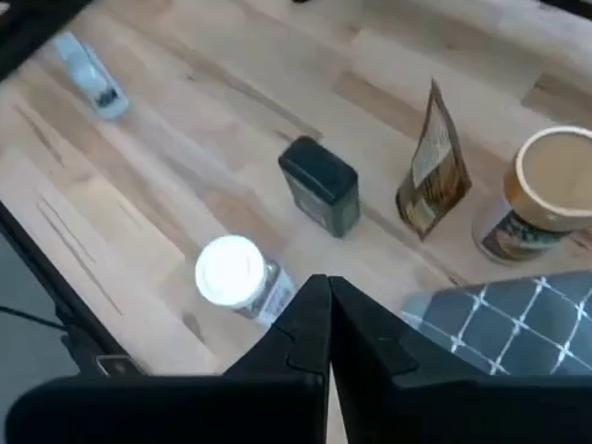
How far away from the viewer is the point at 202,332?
0.350 meters

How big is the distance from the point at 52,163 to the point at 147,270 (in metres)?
0.188

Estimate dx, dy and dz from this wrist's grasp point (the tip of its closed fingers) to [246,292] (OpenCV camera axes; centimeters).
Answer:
(-4.0, 2.4, 13.4)

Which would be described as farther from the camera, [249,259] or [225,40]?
[225,40]

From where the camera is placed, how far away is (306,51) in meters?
0.441

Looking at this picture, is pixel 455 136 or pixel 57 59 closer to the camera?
pixel 455 136

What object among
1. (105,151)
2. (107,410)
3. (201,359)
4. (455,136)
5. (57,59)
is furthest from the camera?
(57,59)

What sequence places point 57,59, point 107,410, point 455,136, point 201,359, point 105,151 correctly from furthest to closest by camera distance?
point 57,59, point 105,151, point 201,359, point 455,136, point 107,410

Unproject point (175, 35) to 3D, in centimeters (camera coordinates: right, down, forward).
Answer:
(-14.7, -22.8, 48.5)

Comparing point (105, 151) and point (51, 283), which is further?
point (105, 151)

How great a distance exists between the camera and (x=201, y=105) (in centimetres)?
44.0

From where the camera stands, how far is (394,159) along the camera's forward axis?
0.379 meters

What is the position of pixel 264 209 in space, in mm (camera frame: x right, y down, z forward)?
(-30, -12, 383)

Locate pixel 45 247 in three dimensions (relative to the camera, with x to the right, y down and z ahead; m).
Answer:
(-0.262, 0.026, 0.410)

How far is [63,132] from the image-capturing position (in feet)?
1.515

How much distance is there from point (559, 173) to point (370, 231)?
0.155 metres

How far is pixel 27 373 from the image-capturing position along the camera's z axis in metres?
1.169

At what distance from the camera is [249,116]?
42.4 cm

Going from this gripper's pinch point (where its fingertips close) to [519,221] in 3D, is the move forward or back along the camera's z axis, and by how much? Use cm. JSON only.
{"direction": "forward", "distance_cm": 14.6}

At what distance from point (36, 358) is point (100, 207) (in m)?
1.050

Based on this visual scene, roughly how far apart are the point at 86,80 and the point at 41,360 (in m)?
1.093

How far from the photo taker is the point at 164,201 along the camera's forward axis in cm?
40.4

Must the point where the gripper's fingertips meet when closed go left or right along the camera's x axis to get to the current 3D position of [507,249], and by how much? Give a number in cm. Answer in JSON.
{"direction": "right", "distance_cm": 14.8}

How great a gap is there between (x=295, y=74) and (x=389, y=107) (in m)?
0.110

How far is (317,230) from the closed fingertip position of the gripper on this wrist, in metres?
0.258

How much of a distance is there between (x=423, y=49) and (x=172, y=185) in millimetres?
297

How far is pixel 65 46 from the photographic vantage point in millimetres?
457
